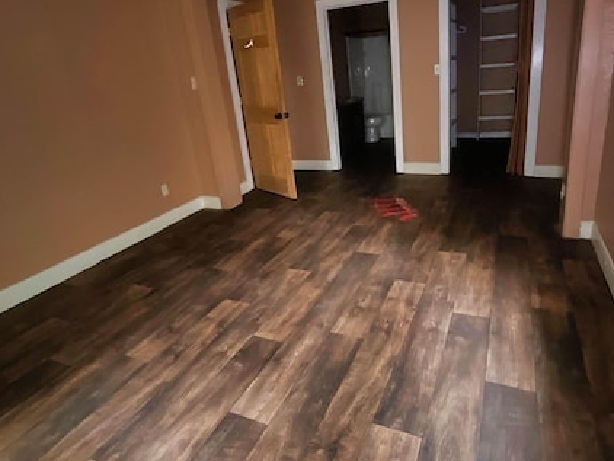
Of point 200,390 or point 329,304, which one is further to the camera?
point 329,304

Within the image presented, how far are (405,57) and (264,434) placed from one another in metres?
3.91

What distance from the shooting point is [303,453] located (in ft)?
4.99

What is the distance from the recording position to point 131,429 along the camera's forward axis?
177 cm

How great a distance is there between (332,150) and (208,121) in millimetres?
1764

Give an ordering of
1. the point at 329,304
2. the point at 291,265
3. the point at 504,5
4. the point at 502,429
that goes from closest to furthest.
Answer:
the point at 502,429
the point at 329,304
the point at 291,265
the point at 504,5

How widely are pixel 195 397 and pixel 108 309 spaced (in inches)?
45.2

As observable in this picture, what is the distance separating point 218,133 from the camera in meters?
3.88

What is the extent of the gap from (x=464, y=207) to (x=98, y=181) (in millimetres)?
3203

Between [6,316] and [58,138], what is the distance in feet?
4.17

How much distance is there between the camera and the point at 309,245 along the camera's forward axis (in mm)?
3088

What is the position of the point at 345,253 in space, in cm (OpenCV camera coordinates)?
(31, 16, 287)

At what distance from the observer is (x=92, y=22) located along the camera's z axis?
3026 mm

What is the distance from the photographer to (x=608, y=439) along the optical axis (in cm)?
134

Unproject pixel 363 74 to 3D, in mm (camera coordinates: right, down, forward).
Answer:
(1072, -2938, 6658)

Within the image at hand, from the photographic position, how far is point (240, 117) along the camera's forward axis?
14.3 ft

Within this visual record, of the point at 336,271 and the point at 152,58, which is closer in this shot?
the point at 336,271

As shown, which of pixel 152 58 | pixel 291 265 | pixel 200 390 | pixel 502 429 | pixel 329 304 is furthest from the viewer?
pixel 152 58

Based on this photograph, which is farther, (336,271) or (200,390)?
(336,271)

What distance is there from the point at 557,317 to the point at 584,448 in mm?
752

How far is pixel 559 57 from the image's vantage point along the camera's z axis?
3373 mm

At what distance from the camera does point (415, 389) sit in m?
1.69

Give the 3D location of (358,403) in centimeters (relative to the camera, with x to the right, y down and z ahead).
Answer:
(23, 73, 168)
